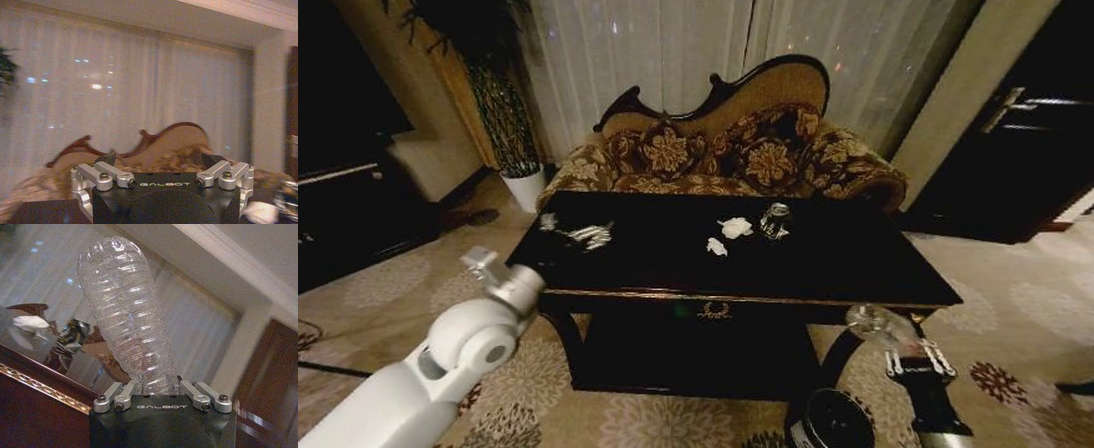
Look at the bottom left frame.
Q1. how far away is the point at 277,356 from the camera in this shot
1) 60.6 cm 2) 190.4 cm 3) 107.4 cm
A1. 2

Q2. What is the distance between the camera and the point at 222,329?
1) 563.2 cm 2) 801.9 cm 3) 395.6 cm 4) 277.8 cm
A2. 4

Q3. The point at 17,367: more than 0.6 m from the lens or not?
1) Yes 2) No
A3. 2

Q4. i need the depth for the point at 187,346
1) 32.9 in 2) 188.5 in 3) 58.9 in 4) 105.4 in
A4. 4

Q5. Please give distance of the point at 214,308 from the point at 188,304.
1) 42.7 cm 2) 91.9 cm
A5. 1

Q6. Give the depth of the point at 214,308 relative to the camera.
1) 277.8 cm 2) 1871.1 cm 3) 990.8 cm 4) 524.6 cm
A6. 1

